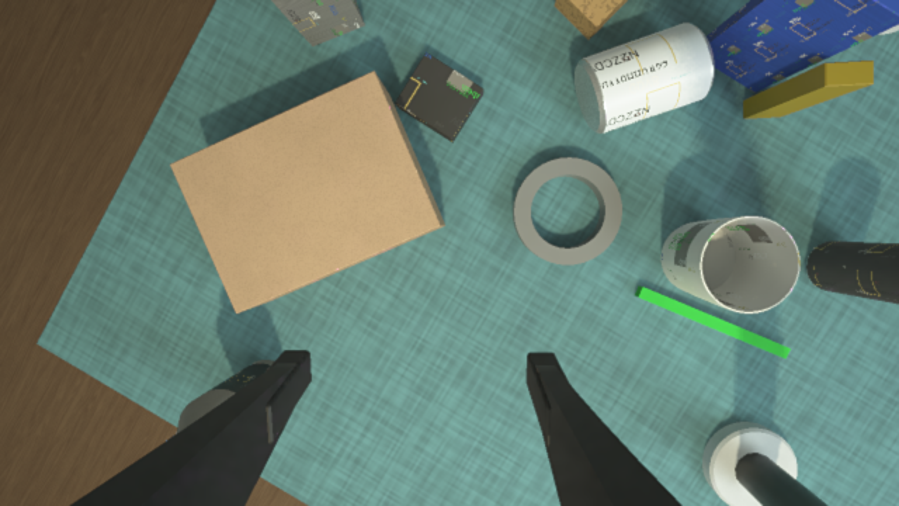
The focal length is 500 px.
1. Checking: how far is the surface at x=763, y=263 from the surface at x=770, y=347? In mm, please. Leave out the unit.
104
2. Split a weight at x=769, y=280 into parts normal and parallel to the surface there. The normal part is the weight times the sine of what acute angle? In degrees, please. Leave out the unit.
2
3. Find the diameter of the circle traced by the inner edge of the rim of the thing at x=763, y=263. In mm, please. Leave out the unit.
81
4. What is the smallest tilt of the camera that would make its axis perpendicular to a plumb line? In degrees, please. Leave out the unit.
86
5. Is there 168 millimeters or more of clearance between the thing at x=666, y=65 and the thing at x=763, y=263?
No.
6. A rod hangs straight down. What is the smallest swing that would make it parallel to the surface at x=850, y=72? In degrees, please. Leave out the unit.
90
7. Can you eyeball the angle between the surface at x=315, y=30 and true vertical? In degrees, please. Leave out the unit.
0
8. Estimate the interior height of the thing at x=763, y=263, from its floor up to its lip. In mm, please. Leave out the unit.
97
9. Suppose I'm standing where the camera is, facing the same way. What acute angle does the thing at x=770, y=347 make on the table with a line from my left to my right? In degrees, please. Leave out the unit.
23
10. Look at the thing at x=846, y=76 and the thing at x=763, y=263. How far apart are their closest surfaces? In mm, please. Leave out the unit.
110
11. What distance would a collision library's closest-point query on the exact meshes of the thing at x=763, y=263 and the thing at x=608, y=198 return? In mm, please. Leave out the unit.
55
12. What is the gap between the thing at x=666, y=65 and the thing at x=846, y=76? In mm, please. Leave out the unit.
54
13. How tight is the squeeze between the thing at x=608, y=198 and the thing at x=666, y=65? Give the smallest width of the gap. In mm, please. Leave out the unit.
29
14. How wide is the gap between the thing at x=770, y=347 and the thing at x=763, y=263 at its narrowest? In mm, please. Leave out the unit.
12
